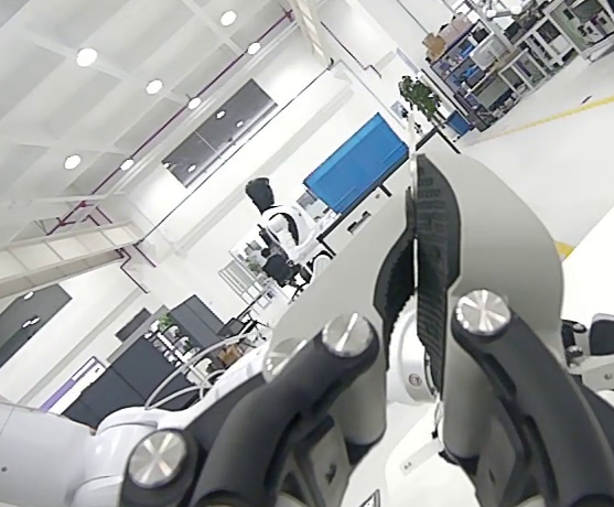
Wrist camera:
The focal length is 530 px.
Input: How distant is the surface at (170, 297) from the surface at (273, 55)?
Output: 3654 mm.
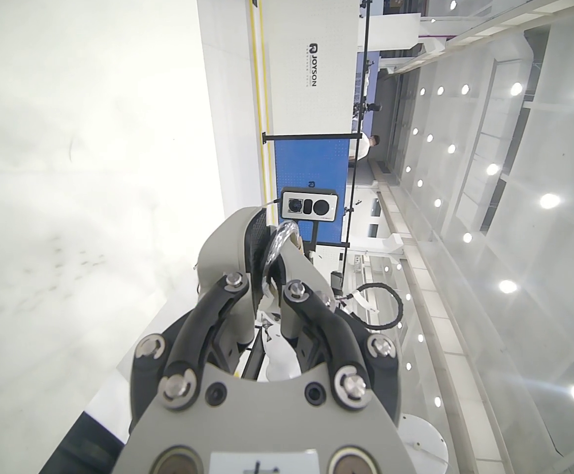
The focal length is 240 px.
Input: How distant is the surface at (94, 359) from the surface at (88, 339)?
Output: 36 mm.
